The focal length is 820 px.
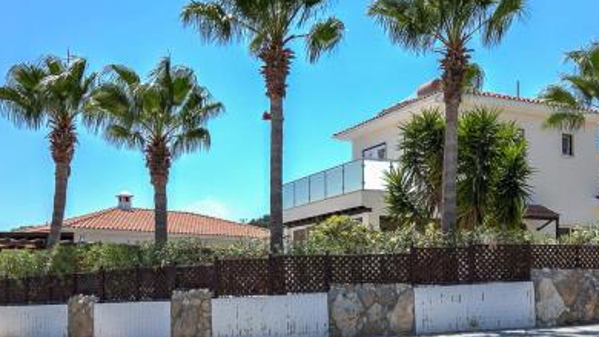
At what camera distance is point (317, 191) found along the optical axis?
31.1 metres

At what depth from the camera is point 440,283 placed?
1636 cm

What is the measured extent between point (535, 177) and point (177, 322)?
60.7ft

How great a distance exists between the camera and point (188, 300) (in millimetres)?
17275

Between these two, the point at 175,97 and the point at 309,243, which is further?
the point at 175,97

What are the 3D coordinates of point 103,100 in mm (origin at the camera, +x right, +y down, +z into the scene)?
(-5558, -1917, 23806)

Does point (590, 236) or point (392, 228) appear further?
point (392, 228)

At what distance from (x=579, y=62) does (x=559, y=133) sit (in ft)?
32.9

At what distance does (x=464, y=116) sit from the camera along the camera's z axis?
24.5 metres

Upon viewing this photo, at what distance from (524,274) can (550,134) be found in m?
16.9

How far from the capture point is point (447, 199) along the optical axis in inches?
729

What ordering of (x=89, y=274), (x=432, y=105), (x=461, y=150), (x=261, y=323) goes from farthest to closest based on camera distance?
(x=432, y=105) → (x=461, y=150) → (x=89, y=274) → (x=261, y=323)

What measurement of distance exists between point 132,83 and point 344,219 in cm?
746

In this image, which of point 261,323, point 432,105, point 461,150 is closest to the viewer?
point 261,323

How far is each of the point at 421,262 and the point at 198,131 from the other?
34.9ft

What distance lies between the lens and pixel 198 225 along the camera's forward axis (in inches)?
1799

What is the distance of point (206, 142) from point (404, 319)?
430 inches

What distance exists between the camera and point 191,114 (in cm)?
2466

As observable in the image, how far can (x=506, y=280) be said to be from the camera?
54.5 feet

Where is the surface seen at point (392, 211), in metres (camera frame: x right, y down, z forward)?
(2.85, 1.32, 24.99)

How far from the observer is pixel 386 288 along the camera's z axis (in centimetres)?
1618

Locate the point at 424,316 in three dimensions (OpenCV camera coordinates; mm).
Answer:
(2492, 2936, 16146)
